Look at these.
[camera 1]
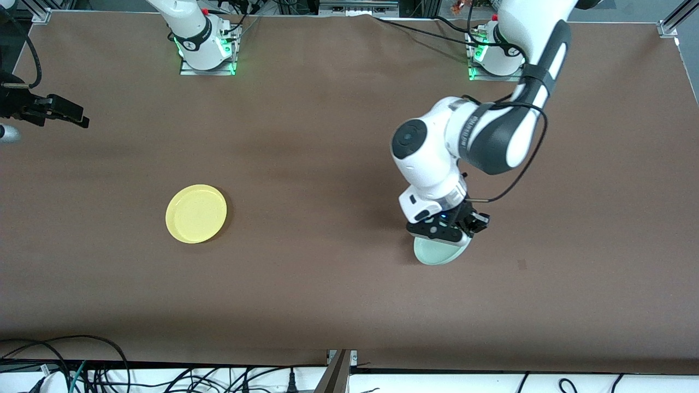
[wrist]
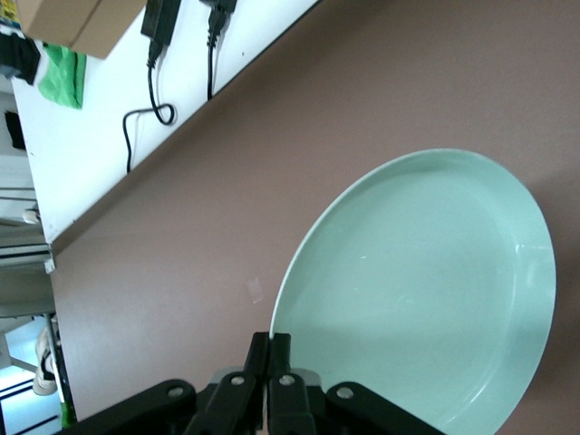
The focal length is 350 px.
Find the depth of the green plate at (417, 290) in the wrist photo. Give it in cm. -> 19.3 cm
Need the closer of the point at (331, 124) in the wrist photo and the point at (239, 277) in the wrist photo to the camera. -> the point at (331, 124) in the wrist photo
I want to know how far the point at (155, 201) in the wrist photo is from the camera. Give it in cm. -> 59.6 cm
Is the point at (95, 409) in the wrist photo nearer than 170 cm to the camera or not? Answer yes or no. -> yes
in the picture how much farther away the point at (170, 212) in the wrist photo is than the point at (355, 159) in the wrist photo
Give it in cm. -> 19.4 cm
